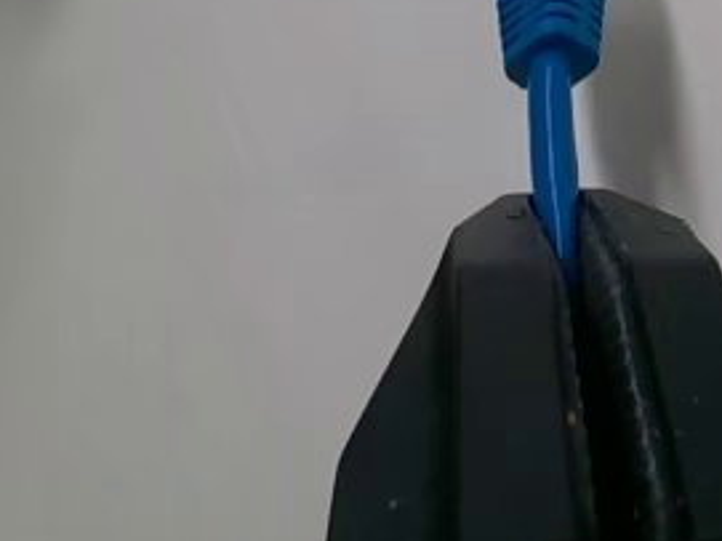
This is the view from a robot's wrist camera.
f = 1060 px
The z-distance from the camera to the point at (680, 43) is 13.8 cm.
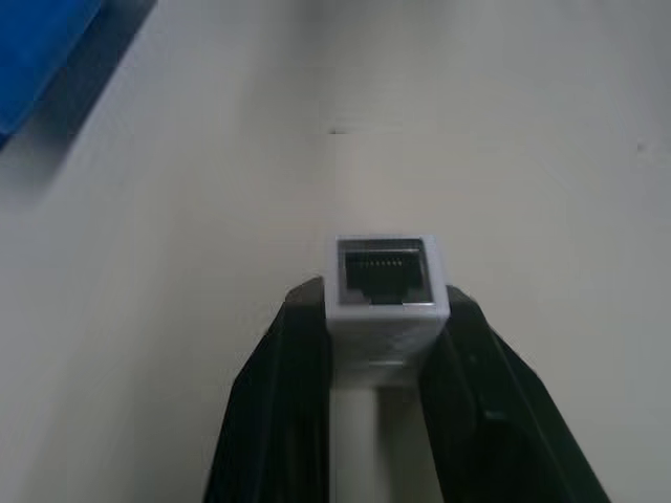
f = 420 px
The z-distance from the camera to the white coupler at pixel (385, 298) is 7.1 cm.
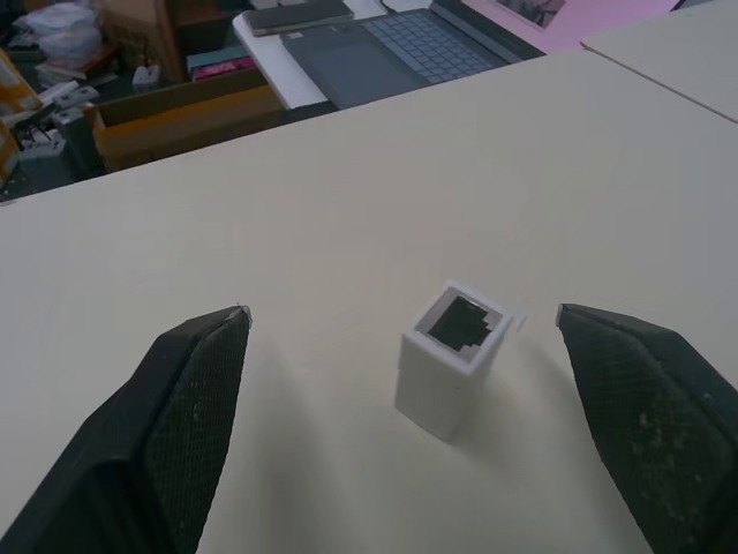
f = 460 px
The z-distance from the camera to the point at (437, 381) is 9.5 cm.
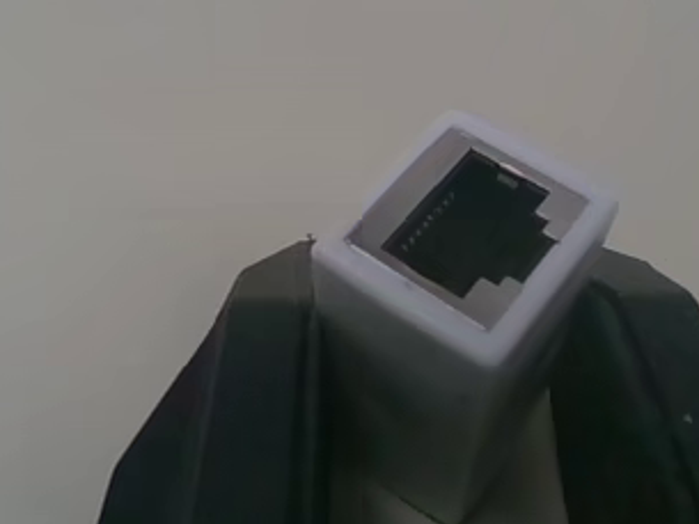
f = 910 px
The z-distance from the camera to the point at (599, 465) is 7.9 cm.
